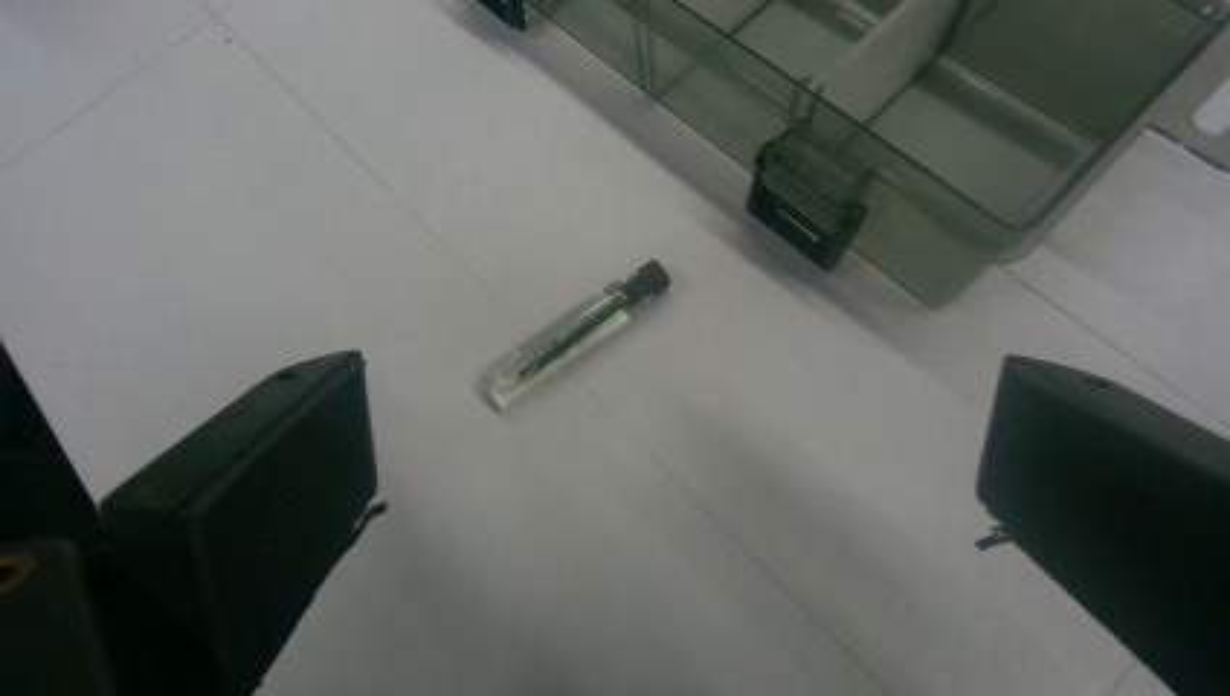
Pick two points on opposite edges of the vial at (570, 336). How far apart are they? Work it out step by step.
Real span ≈ 5.3 cm
Opposite edges: (485, 395), (667, 270)
Span in pixels = √((667 - 485)² + (395 - 270)²) = 221 px
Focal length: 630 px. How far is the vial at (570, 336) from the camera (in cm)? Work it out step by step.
Distance = focal length · real span / span in pixels = 630 · 5.3 / 221 = 15.1 cm
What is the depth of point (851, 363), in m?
0.149
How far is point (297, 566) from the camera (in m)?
0.073
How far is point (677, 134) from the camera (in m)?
0.175
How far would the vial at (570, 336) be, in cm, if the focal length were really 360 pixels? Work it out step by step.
Distance = focal length · real span / span in pixels = 360 · 5.3 / 221 = 8.6 cm
